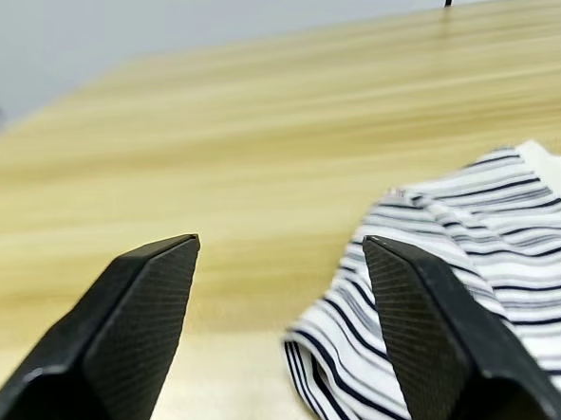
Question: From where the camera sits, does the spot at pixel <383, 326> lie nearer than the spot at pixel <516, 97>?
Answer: Yep

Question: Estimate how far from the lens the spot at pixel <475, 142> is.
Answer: Approx. 215 millimeters

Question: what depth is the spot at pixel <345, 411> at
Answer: Approx. 97 millimeters

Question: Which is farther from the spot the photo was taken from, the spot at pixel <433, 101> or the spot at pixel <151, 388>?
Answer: The spot at pixel <433, 101>

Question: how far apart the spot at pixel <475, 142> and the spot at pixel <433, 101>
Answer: Approx. 84 millimeters

